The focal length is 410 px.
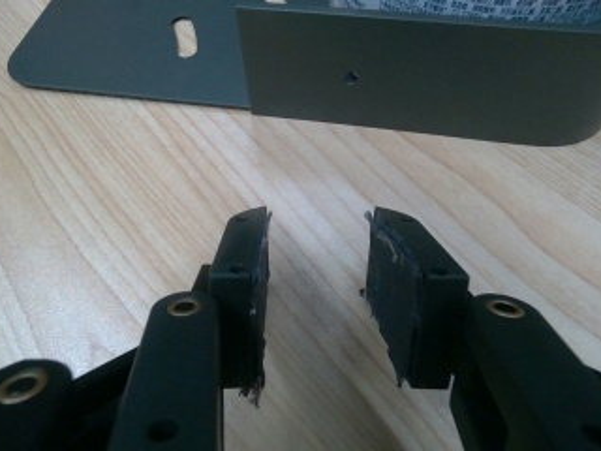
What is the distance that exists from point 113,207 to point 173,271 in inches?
1.22

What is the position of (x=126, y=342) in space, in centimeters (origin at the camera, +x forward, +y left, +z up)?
(10.6, 4.6, -3.1)

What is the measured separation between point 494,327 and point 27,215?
0.132m

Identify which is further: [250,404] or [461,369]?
[250,404]

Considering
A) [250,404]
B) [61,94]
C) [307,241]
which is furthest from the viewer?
[61,94]

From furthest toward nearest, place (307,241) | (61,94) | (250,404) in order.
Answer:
(61,94)
(307,241)
(250,404)

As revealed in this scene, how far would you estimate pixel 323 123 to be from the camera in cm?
14.0

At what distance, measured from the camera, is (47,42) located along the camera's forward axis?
0.524 ft

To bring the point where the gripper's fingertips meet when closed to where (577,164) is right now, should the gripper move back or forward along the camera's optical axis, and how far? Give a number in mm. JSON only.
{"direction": "forward", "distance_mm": 19}

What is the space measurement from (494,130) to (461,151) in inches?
0.45

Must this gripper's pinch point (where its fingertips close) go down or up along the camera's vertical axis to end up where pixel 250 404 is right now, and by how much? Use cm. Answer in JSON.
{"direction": "down", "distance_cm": 3.7}

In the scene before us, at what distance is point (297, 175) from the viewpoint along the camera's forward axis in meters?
0.130

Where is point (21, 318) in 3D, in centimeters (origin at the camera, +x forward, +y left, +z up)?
(10.9, 7.7, -2.6)

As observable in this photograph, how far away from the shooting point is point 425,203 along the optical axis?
0.125 m

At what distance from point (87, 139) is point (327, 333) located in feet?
0.343

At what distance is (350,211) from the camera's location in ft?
0.407

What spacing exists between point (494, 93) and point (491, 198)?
30mm

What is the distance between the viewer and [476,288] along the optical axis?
113 millimetres

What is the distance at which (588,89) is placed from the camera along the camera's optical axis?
0.376ft

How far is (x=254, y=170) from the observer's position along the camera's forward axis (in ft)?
0.431

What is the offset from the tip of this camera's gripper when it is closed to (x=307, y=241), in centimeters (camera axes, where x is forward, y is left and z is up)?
(0.7, 0.1, 0.2)

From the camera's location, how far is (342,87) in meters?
0.125

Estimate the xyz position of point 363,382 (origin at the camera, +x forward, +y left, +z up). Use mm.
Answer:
(101, -15, -39)

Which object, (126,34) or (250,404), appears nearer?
(250,404)

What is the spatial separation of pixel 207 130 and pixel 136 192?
3.2cm

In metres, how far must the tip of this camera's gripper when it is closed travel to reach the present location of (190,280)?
0.035

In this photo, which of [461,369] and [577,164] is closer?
[461,369]
